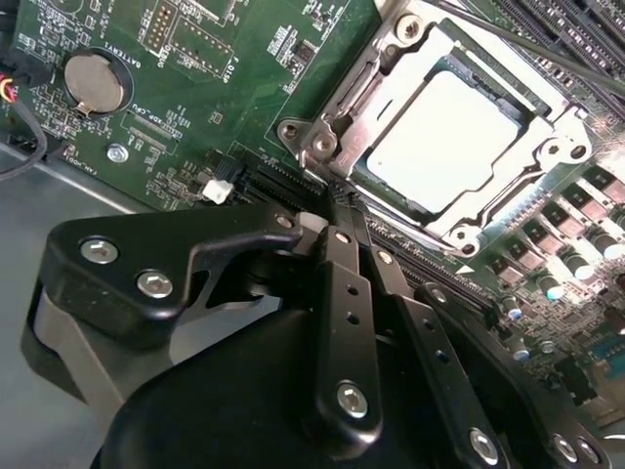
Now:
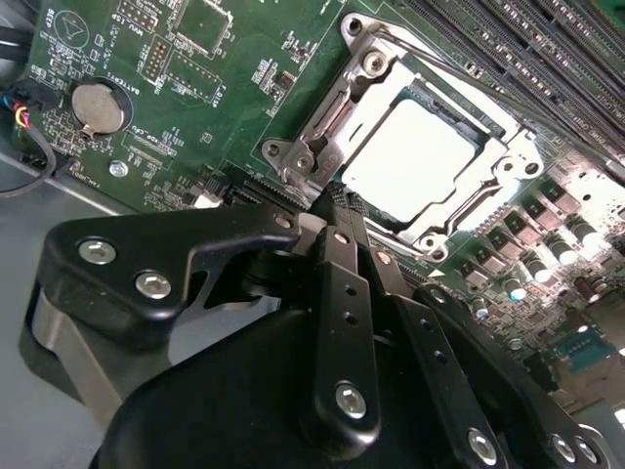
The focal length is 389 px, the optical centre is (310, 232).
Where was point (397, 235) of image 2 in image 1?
[426, 228]
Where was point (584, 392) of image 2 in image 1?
out of view
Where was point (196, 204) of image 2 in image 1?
[204, 193]
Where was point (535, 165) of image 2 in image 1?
[582, 148]
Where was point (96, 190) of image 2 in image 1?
[92, 177]
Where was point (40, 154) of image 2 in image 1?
[30, 136]
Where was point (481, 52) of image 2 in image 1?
[531, 15]
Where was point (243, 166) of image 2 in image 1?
[256, 150]
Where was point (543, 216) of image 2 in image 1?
[589, 205]
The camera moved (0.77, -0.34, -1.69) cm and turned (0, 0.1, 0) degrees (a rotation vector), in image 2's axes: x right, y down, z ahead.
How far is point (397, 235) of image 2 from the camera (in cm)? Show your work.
In image 1: (426, 228)
Lens distortion: small
Corrected for the turn = (426, 228) rotated by (0, -0.1, 0) degrees = (425, 228)
Disparity in x = 425 − 397 = 28 px
Pixels from centre = 425 − 310 = 115 px
Depth = (focal length × move right − pixels from centre × move ahead) / disparity = (389 × 0.77 − 115 × (-1.69)) / 28 = (299.53 − (-194.35)) / 28 = 493.88 / 28 = 17.6 cm
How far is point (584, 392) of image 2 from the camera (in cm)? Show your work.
In image 1: out of view, so can't triangulate
Estimated depth ≈ 20.8 cm
